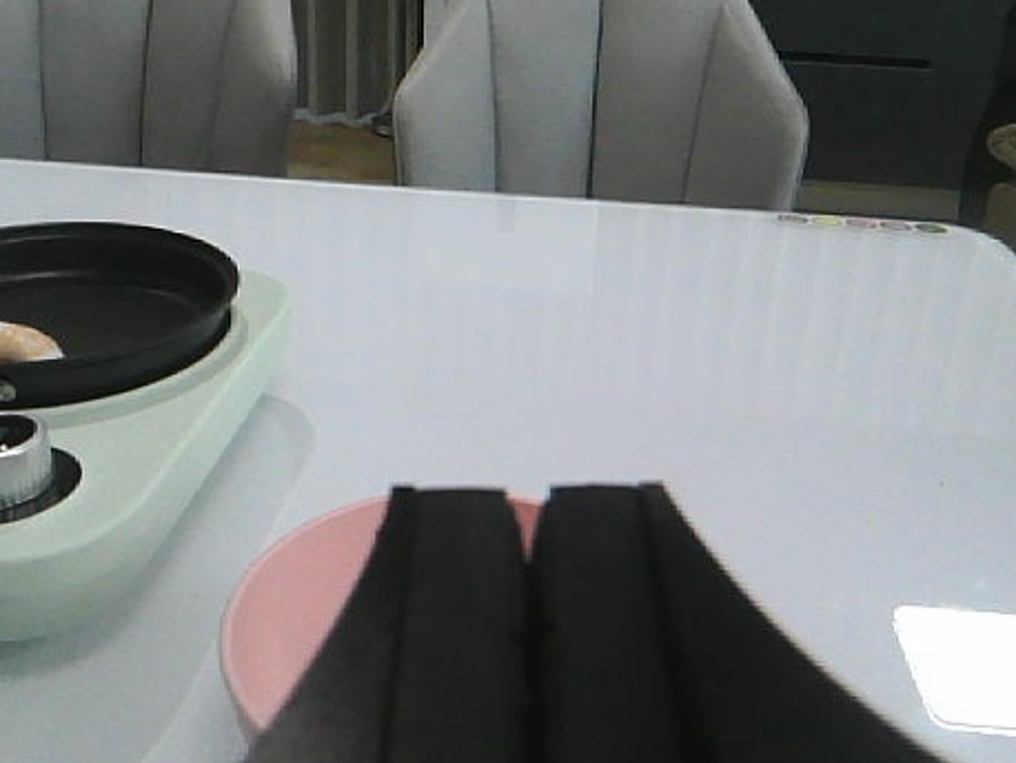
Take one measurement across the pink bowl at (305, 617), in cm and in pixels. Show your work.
Physical size ≈ 6.7 cm
Edges: (233, 701), (338, 508)
Size in the image = √((338 - 233)² + (701 - 508)²) = 220 px
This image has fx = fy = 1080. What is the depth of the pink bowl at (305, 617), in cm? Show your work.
Depth = focal length · physical size / size in the image = 1080 · 6.7 / 220 = 32.9 cm
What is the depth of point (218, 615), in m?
0.398
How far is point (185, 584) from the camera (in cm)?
41.2
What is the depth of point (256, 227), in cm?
81.4
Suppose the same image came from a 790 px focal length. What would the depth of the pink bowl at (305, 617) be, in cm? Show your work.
Depth = focal length · physical size / size in the image = 790 · 6.7 / 220 = 24.1 cm
